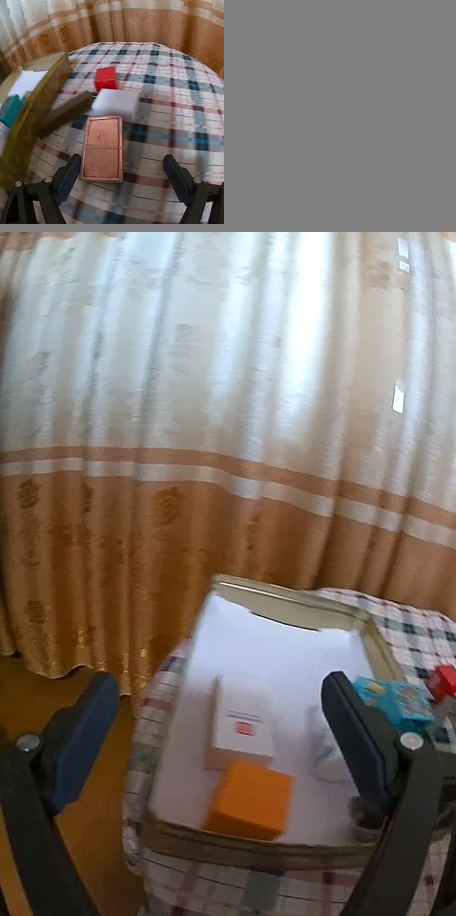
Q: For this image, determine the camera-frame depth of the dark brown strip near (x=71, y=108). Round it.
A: Looks like 0.15 m.
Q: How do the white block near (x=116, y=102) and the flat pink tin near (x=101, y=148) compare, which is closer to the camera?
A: That's the flat pink tin.
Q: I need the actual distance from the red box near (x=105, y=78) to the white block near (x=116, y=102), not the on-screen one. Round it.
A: approx 0.05 m
